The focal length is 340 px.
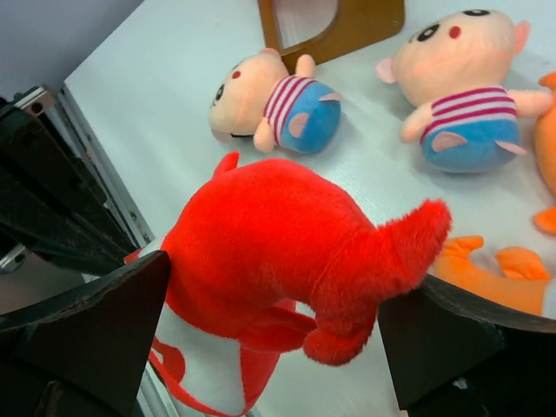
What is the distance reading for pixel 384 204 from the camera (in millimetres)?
397

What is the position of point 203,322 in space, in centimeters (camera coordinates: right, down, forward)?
(-3.2, 4.7, 14.4)

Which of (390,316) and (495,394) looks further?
(390,316)

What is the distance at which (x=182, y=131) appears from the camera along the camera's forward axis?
542 millimetres

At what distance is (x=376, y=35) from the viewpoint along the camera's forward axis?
0.450 meters

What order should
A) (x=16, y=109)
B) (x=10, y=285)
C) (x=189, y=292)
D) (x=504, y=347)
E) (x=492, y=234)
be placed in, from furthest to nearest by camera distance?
(x=10, y=285), (x=492, y=234), (x=16, y=109), (x=189, y=292), (x=504, y=347)

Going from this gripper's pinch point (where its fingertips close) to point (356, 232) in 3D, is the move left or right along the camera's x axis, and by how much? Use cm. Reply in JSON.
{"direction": "right", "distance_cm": 2.6}

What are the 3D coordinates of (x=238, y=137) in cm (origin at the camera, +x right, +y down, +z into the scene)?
(-6.0, -10.6, 49.8)

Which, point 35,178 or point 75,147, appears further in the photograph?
point 75,147

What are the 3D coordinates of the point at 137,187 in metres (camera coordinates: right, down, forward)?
(-0.225, -0.038, 0.541)

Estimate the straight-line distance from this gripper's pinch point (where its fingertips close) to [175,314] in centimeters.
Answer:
5.2

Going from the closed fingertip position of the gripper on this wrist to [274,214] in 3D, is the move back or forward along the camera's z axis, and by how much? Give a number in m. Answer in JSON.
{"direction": "back", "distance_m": 0.040}

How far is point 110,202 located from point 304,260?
0.530 meters

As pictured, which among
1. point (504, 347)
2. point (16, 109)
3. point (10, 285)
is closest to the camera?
point (504, 347)

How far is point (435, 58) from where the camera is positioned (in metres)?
0.329

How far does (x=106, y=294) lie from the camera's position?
0.312 ft

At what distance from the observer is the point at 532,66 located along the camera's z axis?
38.4cm

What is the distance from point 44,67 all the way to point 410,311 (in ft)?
2.794

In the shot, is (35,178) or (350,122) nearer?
(35,178)

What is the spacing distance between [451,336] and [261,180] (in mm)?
71

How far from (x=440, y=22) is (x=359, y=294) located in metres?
0.357

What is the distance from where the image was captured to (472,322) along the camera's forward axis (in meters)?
0.068

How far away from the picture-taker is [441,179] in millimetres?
383

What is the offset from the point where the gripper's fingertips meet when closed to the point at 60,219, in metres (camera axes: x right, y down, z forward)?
(-0.117, -0.015, 0.040)

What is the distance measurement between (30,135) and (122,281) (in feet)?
0.398

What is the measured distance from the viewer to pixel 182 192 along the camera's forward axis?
1.658 ft

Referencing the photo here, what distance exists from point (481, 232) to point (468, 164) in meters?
0.075
